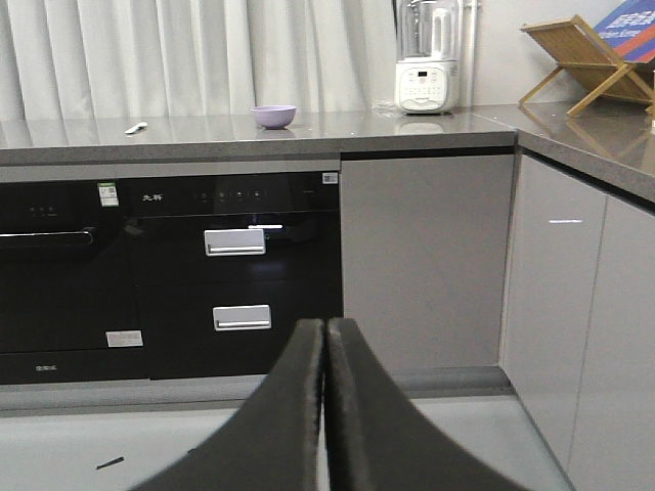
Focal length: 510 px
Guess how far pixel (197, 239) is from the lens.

1.39 m.

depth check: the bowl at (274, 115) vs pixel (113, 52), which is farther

Pixel (113, 52).

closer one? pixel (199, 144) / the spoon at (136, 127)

Pixel (199, 144).

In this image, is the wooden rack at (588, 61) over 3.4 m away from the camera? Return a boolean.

False

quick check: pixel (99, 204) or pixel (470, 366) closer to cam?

Pixel (99, 204).

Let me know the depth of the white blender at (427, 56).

1.64 m.

